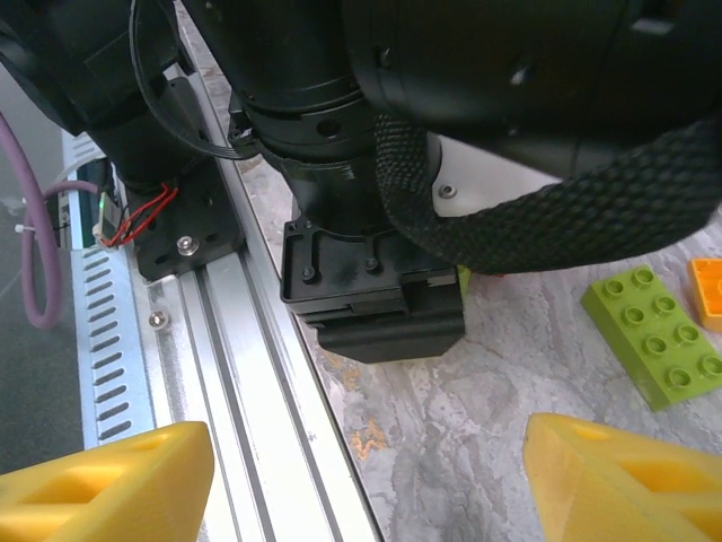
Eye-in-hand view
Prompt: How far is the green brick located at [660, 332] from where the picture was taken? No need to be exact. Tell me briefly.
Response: It's about 204 millimeters away.

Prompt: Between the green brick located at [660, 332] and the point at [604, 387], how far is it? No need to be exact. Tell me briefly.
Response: Around 37 millimeters, point to point.

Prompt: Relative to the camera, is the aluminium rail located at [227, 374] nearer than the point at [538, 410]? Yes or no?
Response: No.

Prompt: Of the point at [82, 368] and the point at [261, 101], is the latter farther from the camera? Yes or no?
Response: No.

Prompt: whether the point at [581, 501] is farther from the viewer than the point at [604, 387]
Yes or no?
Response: No.

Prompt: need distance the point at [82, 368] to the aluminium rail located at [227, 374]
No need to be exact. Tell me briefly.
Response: ~93 millimeters

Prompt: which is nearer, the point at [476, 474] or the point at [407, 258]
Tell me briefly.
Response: The point at [407, 258] sits closer.

